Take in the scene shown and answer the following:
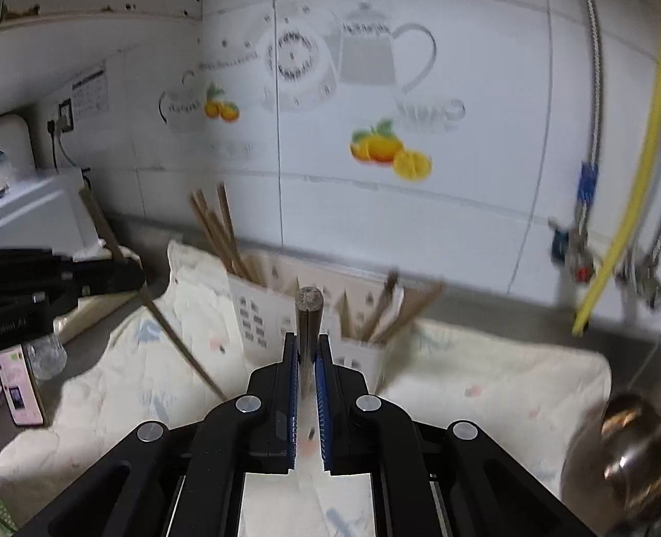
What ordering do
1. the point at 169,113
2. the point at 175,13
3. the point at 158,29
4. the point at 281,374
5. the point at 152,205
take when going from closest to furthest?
the point at 281,374 < the point at 175,13 < the point at 158,29 < the point at 169,113 < the point at 152,205

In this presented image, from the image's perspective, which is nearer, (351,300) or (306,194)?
(351,300)

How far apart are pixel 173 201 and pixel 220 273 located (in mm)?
177

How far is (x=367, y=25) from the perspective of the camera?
10.91 inches

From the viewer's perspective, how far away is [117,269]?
15.2cm

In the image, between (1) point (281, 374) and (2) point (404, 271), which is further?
(2) point (404, 271)

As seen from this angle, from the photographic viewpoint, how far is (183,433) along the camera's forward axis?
0.067 metres

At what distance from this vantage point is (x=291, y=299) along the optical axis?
1.017 ft

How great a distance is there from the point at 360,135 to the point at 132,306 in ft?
1.634

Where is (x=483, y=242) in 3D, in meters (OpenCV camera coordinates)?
(0.190, -0.031, 0.357)

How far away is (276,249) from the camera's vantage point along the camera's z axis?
47.8 cm

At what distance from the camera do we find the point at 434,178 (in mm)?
344

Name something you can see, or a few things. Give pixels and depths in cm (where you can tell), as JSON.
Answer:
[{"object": "metal pot", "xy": [636, 449]}, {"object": "tiled wall", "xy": [405, 70], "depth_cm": 29.3}, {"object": "quilted mat", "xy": [482, 392], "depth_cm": 36.6}]

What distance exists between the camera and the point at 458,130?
1.004 feet

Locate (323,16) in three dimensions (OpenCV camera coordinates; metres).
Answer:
(0.000, -0.298, 0.285)

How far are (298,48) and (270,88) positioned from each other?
0.066m

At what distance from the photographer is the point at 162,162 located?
480 millimetres

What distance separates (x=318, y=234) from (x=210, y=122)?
23.7cm
